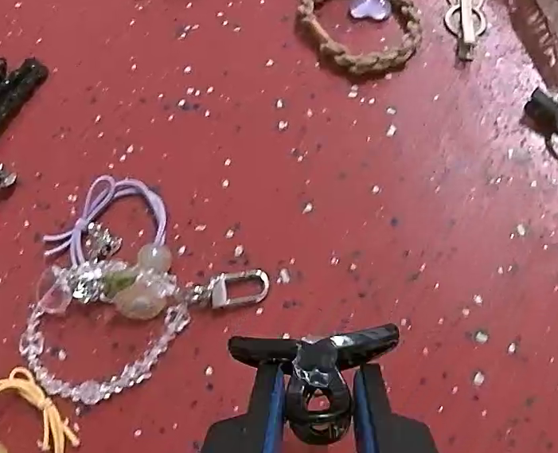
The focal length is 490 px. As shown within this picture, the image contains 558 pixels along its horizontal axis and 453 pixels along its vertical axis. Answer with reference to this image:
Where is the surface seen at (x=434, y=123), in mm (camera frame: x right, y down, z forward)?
(60, -41, 182)

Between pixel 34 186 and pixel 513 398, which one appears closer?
pixel 513 398

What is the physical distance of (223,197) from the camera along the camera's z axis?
19.3cm

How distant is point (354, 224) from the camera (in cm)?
17.7

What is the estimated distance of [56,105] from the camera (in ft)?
0.767

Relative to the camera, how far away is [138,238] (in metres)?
0.196

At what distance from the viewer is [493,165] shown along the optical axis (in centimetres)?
17.1

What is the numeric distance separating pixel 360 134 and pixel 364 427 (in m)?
0.125

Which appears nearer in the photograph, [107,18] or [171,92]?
[171,92]

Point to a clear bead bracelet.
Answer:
(104,376)

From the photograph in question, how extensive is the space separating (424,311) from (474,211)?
0.041 m

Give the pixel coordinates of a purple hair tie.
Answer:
(122,208)

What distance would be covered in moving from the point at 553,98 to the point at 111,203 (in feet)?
0.633

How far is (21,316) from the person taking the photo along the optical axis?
0.200 metres

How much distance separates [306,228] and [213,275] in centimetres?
3.9

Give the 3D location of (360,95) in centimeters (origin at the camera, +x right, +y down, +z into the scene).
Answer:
(3.3, -5.4, 19.4)

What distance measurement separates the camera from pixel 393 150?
0.183 meters

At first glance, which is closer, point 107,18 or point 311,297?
point 311,297

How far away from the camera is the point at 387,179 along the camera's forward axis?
0.180m
